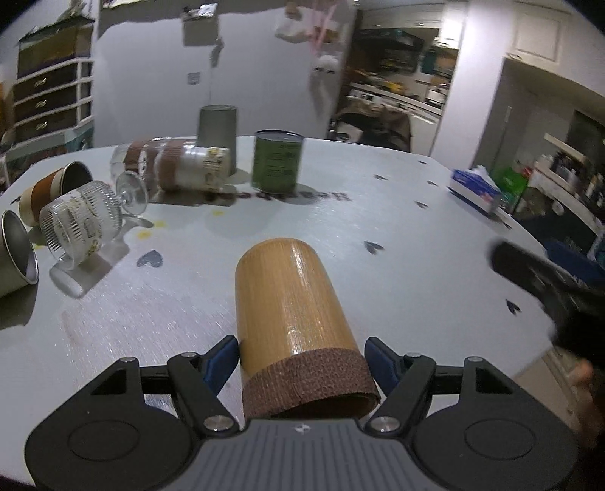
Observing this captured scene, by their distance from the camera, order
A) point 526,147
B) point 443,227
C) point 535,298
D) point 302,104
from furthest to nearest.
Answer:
point 526,147 > point 302,104 > point 443,227 > point 535,298

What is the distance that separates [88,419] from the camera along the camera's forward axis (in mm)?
50

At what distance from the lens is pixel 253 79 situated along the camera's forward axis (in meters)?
1.01

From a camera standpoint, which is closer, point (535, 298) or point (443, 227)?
point (535, 298)

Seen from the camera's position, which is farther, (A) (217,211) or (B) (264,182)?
(B) (264,182)

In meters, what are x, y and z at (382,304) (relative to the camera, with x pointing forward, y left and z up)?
(0.268, -0.079, -0.028)

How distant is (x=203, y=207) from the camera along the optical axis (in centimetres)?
35.1

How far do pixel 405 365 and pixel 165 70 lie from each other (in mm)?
1326

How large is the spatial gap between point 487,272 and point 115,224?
483mm

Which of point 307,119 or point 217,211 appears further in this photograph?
point 307,119

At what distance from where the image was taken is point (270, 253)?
16.7cm

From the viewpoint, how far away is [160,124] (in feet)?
3.33

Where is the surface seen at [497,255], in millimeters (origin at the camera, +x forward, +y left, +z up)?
(399, -336, 34)

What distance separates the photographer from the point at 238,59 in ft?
3.04

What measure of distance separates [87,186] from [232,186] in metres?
0.23

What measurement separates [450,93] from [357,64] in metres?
1.75

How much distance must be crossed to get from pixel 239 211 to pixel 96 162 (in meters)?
0.40

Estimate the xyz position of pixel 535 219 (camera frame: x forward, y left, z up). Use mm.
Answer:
(1248, -1421, 340)

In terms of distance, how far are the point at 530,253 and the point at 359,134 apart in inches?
42.36

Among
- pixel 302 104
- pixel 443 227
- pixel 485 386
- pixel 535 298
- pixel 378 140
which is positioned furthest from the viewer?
pixel 378 140

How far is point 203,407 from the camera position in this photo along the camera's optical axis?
6.7 centimetres

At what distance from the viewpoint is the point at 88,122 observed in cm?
81.0

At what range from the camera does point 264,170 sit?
0.39 metres
